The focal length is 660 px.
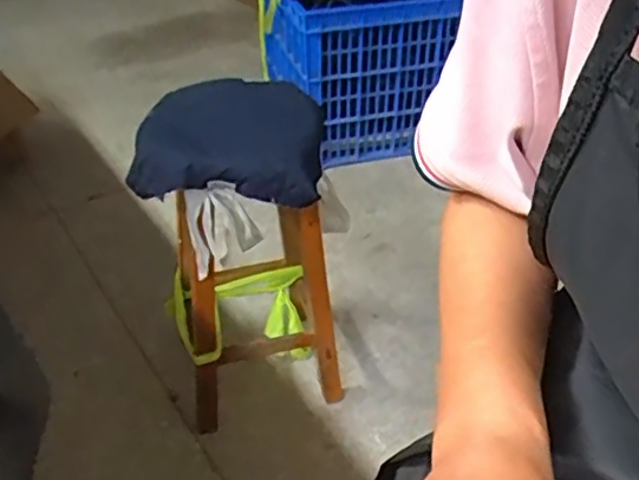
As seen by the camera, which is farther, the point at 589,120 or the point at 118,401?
the point at 118,401

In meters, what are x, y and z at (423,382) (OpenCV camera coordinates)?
(0.223, 0.305, 1.426)

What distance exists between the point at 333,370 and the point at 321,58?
2.740ft

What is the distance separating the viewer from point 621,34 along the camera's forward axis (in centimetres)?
20.0

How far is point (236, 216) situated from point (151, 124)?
0.18 meters

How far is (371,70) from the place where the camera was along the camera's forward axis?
181.0cm

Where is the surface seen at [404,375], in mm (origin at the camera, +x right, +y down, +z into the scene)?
(182, 290, 1425)

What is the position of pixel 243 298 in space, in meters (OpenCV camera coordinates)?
(-0.159, 0.123, 1.400)

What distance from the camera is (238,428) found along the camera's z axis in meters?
1.37

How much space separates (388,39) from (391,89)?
0.16 metres

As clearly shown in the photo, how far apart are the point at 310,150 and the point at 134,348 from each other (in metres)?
0.77

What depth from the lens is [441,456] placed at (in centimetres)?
26.5

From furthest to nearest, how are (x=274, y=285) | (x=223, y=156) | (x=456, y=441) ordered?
(x=274, y=285) → (x=223, y=156) → (x=456, y=441)

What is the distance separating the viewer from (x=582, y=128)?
0.715 ft

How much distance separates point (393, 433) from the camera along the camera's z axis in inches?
52.39

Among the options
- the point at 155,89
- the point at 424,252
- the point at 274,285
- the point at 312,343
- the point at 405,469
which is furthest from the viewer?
the point at 155,89

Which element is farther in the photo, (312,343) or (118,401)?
(118,401)

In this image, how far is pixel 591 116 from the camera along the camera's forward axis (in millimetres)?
215

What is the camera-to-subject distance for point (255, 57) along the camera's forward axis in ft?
8.92

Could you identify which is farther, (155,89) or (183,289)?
(155,89)

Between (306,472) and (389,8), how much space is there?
114.4 cm

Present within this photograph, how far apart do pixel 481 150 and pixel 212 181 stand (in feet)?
2.12

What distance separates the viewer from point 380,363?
1.44 metres
